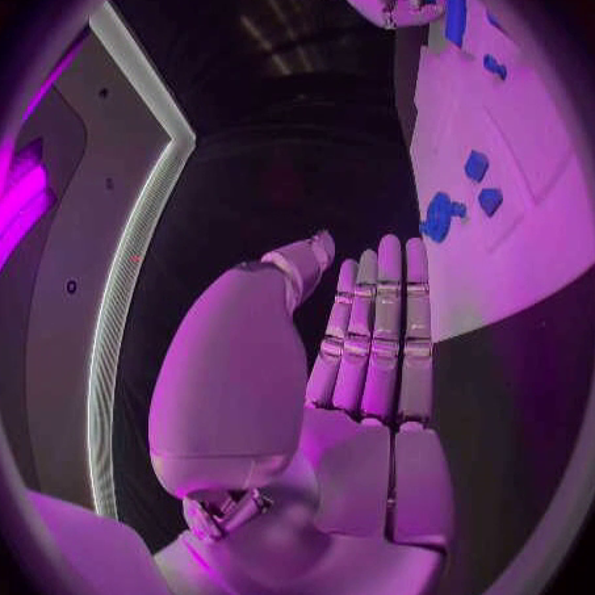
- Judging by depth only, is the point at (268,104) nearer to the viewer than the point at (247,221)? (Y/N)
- N
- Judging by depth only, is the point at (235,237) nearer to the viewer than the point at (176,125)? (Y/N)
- Y
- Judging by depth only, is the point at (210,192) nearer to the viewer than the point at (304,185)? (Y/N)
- N
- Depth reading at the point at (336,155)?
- about 34.9 in
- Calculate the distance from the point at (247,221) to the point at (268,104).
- about 38.4 in
